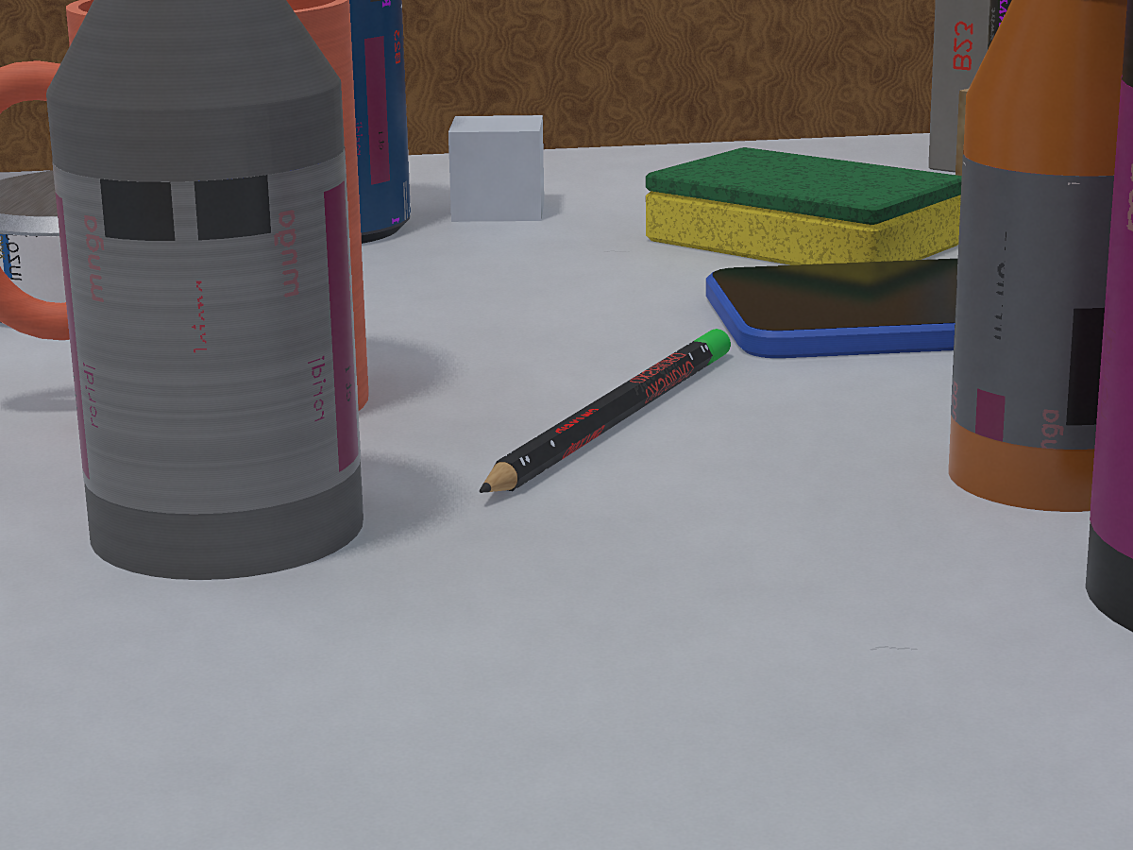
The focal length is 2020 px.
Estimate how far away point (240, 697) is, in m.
0.375
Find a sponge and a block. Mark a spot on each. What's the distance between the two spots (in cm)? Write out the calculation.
Sponge: at (803, 208), depth ≈ 66.5 cm
Block: at (497, 168), depth ≈ 74.0 cm
Difference across the image ≈ 10.6 cm
Depth difference = 74.0 - 66.5 = 7.5 cm
Total distance = √(difference across the image² + depth difference²) = √(10.6² + 7.5²) = 13.0 cm
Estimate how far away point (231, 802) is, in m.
0.337
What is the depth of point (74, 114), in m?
0.404
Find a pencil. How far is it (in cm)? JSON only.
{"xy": [604, 413], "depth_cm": 51.1}
